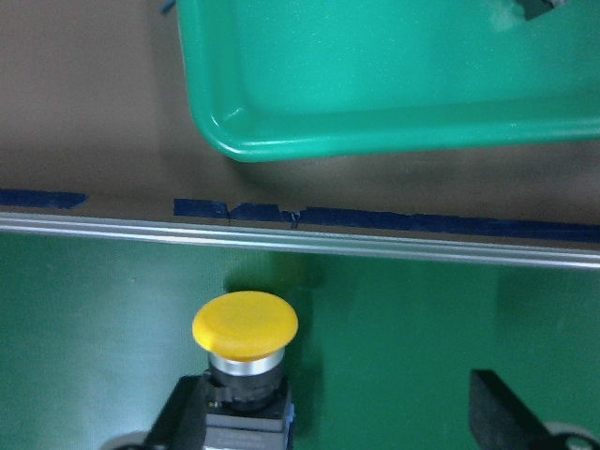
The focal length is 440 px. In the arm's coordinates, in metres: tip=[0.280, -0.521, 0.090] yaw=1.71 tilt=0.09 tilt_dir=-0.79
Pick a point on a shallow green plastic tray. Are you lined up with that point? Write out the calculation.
Shallow green plastic tray: pixel (301, 79)
Going straight down, the gripper lands at: (334, 349)
Error right in the image ≈ -0.016 m
Error up in the image ≈ 0.120 m
Image right, in the arm's axes = (cos(yaw), sin(yaw)) = (cos(1.71), sin(1.71)) = (-0.139, 0.990)
Image up, in the arm's axes = (-sin(yaw), cos(yaw)) = (-0.990, -0.139)
Move = error right × image right + error up × image up = -0.016 × (-0.139, 0.990) + 0.120 × (-0.990, -0.139) = (-0.117, -0.033) m
Goal = tip + move = (0.280, -0.521) + (-0.117, -0.033) = (0.163, -0.554) m
Distance to move = √((-0.117)² + (-0.033)²) = 0.122 m
Lined up (within 0.02 m)? 0.122 ≥ 0.02, so no
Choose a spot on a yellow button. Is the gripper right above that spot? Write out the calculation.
Yellow button: pixel (245, 325)
Going straight down, the gripper lands at: (334, 349)
Error right in the image ≈ -0.034 m
Error up in the image ≈ 0.019 m
Image right, in the arm's axes = (cos(yaw), sin(yaw)) = (cos(1.71), sin(1.71)) = (-0.139, 0.990)
Image up, in the arm's axes = (-sin(yaw), cos(yaw)) = (-0.990, -0.139)
Move = error right × image right + error up × image up = -0.034 × (-0.139, 0.990) + 0.019 × (-0.990, -0.139) = (-0.014, -0.036) m
Goal = tip + move = (0.280, -0.521) + (-0.014, -0.036) = (0.266, -0.557) m
Distance to move = √((-0.014)² + (-0.036)²) = 0.039 m
Lined up (within 0.02 m)? 0.039 ≥ 0.02, so no
